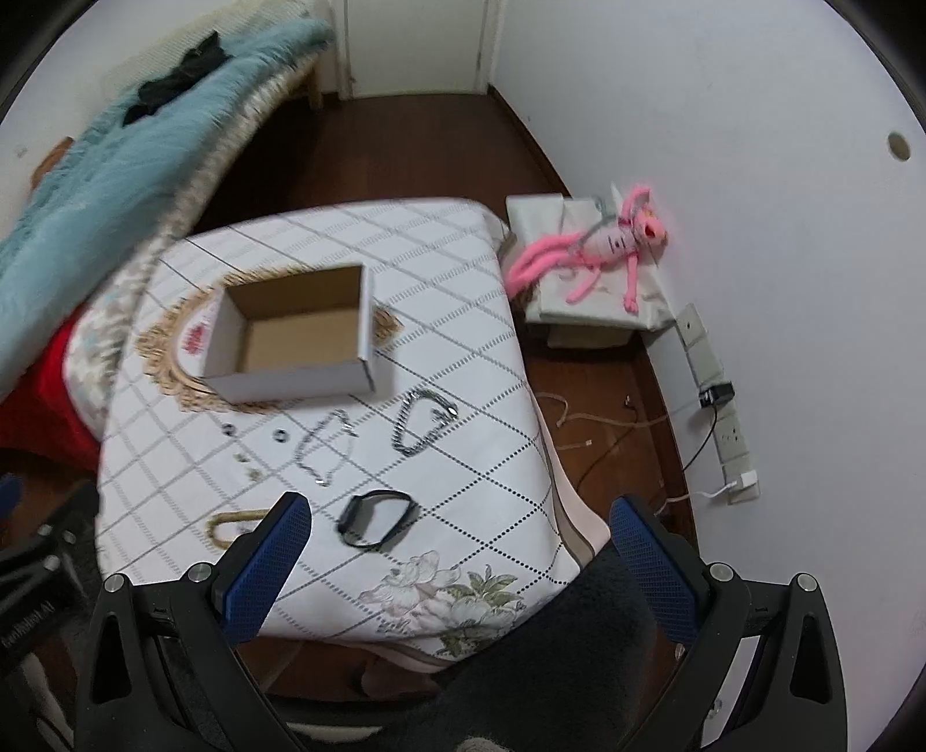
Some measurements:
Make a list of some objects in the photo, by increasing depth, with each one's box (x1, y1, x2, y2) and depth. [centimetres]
gold bracelet: [205, 509, 270, 550], 29.4 cm
black ring: [336, 489, 416, 550], 30.6 cm
gold lace placemat: [135, 267, 403, 413], 36.5 cm
silver chain bracelet: [392, 387, 459, 457], 36.6 cm
open cardboard box: [201, 266, 374, 403], 38.7 cm
black power adapter: [699, 382, 735, 408], 55.0 cm
pink plush toy: [505, 186, 668, 314], 67.5 cm

